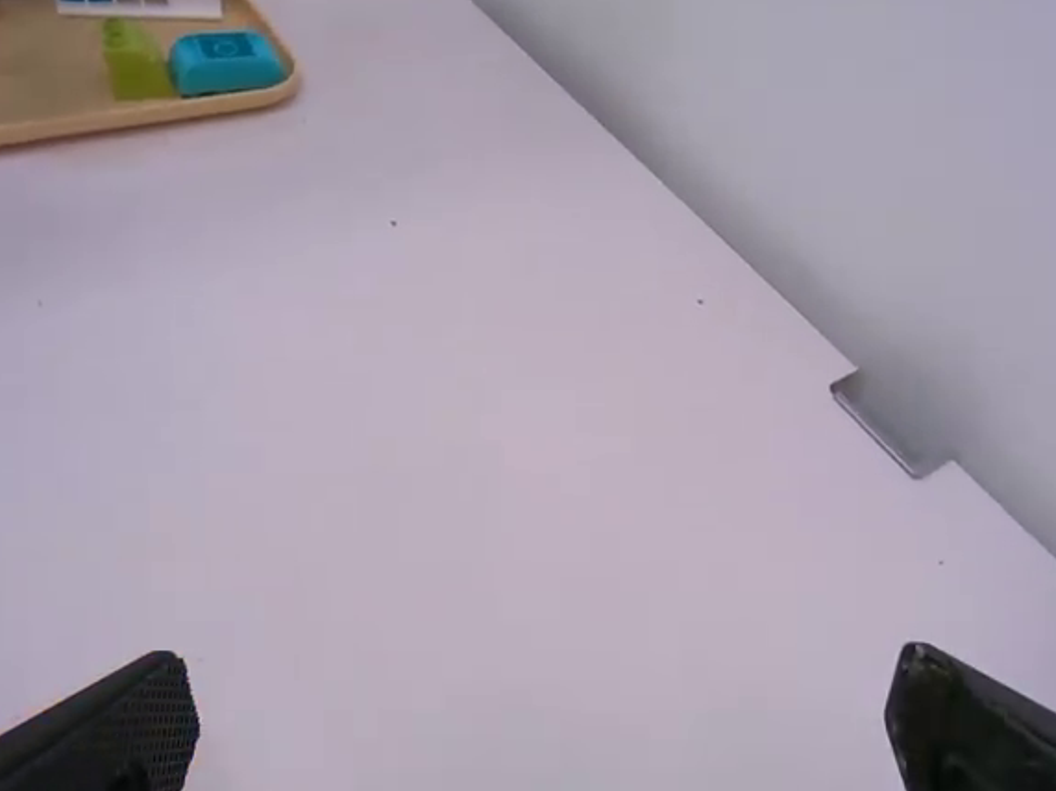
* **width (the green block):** 3.2 centimetres
